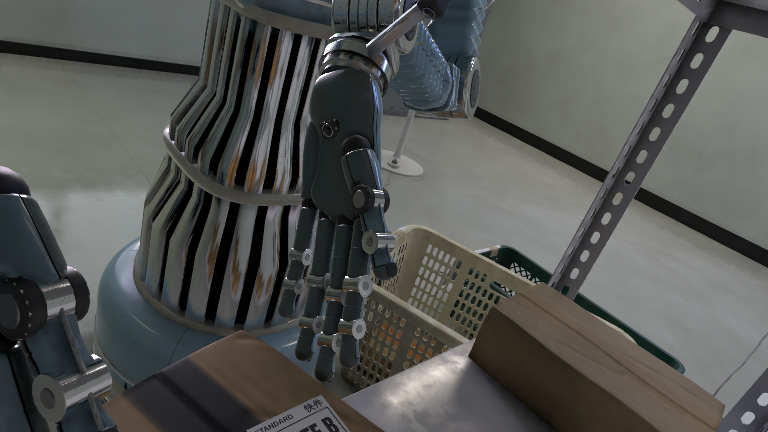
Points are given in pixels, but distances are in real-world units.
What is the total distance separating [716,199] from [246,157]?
3.549 m

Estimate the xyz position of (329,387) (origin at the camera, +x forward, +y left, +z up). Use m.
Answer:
(1.097, 0.124, -0.392)

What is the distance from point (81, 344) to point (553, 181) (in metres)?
3.439

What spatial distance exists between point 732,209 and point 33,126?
3900mm

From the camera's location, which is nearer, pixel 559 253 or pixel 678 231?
pixel 559 253

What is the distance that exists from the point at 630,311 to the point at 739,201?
191.8 centimetres

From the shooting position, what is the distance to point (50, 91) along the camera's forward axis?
2068mm

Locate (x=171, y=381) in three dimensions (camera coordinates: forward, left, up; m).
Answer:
(0.319, 0.141, -0.110)

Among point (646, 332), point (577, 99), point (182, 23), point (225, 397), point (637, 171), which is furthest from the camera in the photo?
point (577, 99)

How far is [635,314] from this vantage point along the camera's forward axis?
1911 millimetres

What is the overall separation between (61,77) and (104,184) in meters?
1.069

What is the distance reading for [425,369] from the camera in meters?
0.571

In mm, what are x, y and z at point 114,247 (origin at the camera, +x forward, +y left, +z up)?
(1295, 727, -85)

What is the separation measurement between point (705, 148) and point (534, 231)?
1799 millimetres

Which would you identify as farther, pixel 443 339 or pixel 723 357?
pixel 723 357

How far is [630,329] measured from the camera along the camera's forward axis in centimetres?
135.8

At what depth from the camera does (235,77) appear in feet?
2.261

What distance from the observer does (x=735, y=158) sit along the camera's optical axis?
10.414ft

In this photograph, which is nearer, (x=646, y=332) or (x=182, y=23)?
(x=646, y=332)

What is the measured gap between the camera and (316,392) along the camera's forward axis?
13.73 inches

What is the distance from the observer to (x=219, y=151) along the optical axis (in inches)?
28.58

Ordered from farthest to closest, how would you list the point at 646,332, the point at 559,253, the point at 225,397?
the point at 559,253 > the point at 646,332 > the point at 225,397

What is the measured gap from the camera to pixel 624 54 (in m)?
3.600
